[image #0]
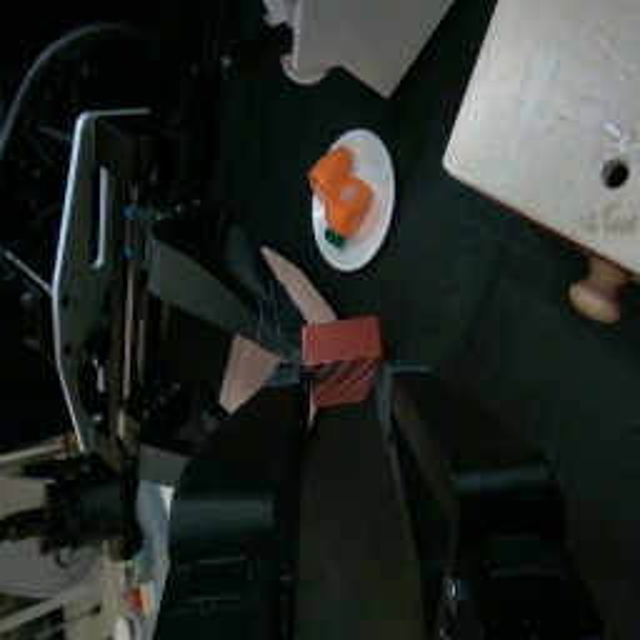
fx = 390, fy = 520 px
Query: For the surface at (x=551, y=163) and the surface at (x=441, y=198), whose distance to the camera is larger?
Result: the surface at (x=441, y=198)
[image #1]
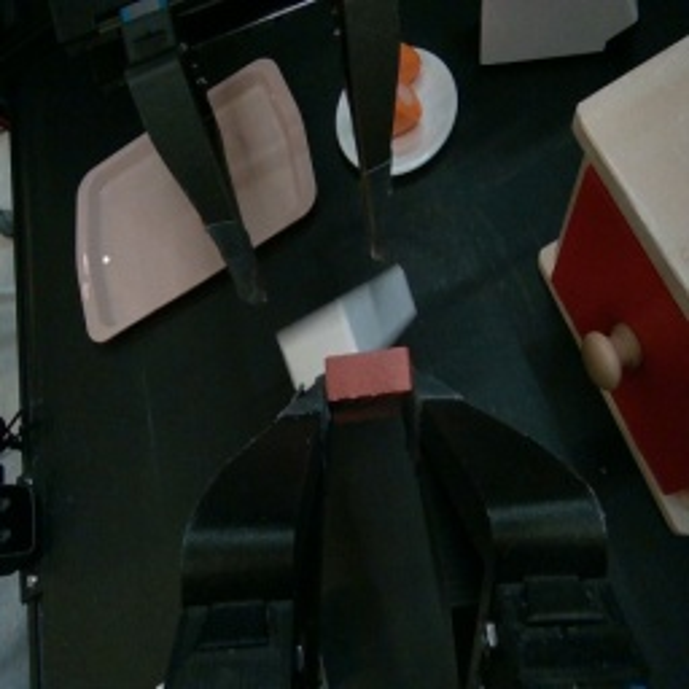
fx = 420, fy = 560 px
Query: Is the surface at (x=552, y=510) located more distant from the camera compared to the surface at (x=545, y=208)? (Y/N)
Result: N
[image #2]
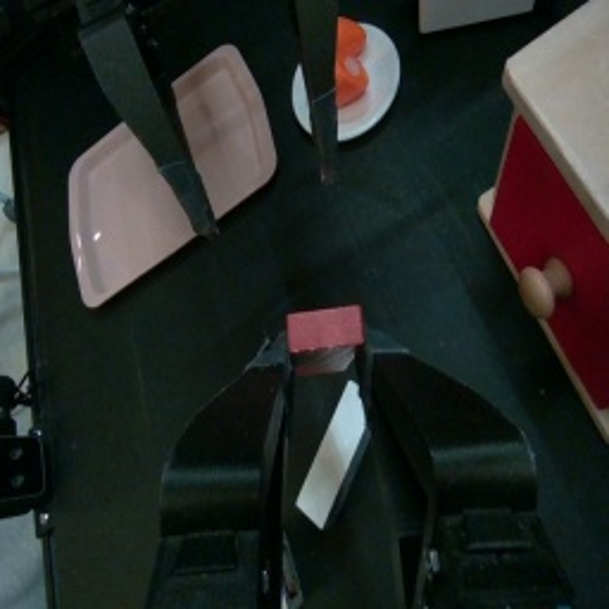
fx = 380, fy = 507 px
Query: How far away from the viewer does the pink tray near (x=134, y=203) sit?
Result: around 39.2 centimeters
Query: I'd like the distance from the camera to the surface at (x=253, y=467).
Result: around 7.3 centimeters
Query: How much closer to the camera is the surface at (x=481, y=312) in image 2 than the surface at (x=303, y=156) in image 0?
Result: 16.9 centimeters
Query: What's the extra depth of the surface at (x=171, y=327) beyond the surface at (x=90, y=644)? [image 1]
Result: around 6.4 centimeters
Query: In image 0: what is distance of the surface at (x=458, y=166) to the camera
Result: around 19.5 centimeters
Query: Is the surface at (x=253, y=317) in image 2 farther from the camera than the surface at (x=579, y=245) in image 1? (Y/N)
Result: Y
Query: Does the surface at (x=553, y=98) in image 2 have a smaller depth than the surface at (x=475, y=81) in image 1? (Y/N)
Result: Y
